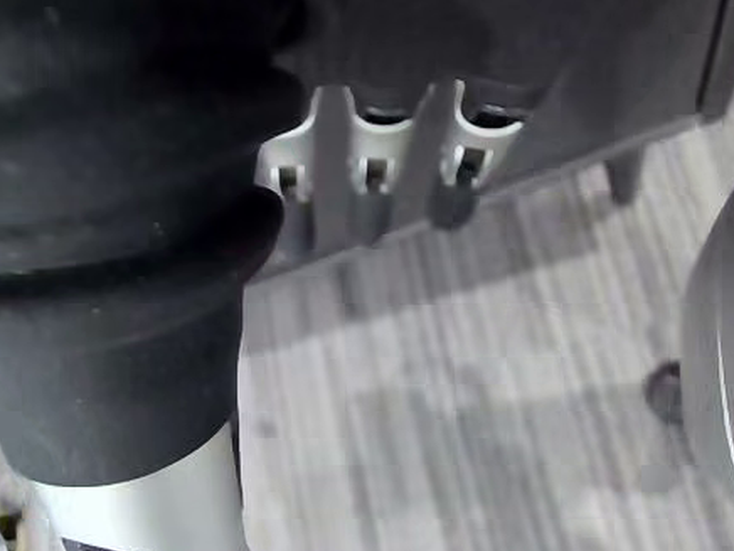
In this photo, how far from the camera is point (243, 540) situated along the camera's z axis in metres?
0.090

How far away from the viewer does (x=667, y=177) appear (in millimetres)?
538

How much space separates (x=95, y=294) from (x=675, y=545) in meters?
0.586

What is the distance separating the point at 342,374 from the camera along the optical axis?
2.137ft

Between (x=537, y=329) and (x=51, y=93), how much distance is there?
0.567 meters

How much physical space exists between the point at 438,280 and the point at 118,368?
0.570m

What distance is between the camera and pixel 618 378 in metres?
0.525

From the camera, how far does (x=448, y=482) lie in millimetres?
571

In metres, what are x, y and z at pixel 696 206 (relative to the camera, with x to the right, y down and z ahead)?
(0.320, -0.067, 0.525)

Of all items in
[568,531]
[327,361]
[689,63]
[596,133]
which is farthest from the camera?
[327,361]

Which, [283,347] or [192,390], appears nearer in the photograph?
[192,390]

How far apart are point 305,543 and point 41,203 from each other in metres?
0.684

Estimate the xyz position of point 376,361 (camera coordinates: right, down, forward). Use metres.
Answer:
(0.011, 0.107, 0.636)

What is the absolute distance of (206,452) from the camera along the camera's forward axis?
74mm

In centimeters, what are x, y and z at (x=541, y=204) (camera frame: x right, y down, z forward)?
(19.2, -7.8, 58.3)

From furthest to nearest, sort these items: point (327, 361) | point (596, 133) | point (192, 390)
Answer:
point (327, 361) > point (596, 133) > point (192, 390)

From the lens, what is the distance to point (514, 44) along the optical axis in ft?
0.271

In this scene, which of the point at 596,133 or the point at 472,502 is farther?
the point at 472,502

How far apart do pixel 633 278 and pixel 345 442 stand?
1.225 ft

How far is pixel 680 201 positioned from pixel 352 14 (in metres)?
0.558

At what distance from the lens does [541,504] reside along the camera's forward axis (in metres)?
0.531

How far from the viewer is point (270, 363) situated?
0.699m

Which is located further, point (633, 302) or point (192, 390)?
point (633, 302)
